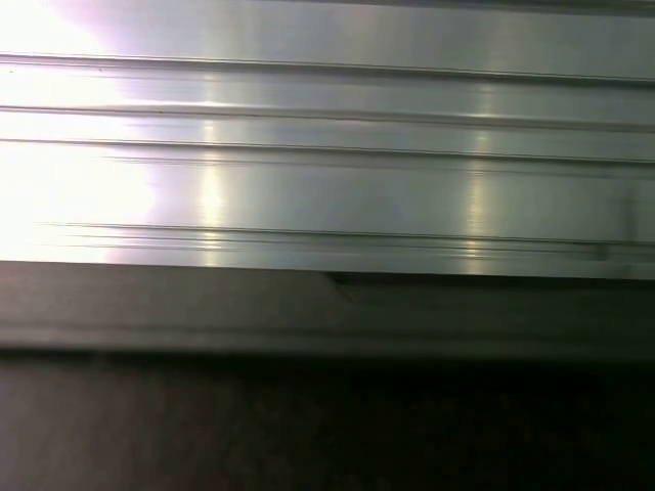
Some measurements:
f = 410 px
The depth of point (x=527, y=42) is 18.6 centimetres.
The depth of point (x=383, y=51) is 18.6 centimetres.
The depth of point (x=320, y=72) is 18.7 centimetres.
